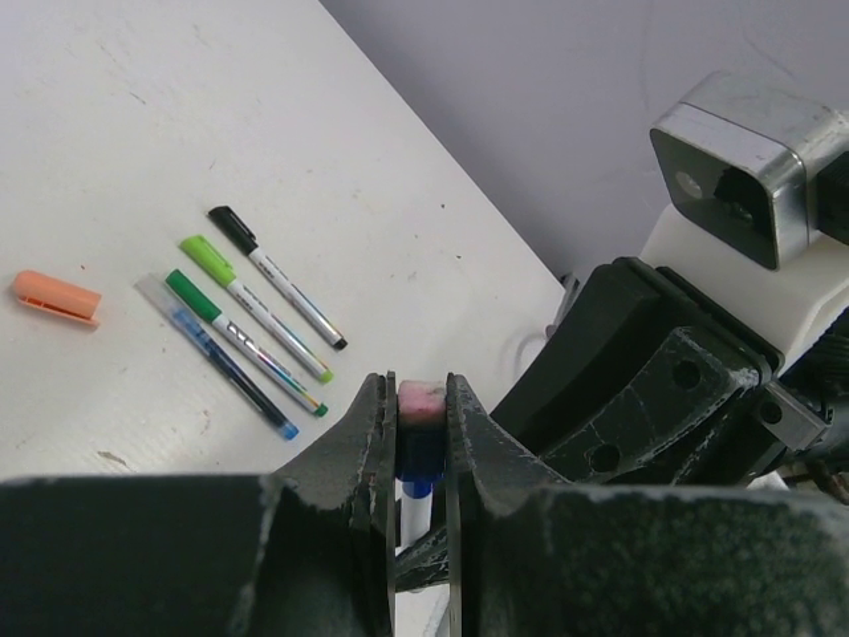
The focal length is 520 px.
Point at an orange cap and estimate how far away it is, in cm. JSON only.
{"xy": [40, 291], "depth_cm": 27.7}
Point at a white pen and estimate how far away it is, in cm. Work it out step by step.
Location: (195, 246)
Edge pixels: (189, 239), (329, 379)
Size in the image = sqrt((329 - 189)^2 + (379 - 239)^2) = 198 px
Physical size: about 13.8 cm
Depth = focal length * physical size / size in the image = 520 * 13.8 / 198 = 36.2 cm
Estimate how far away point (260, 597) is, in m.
0.037
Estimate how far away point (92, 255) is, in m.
0.319
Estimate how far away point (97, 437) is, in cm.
28.4
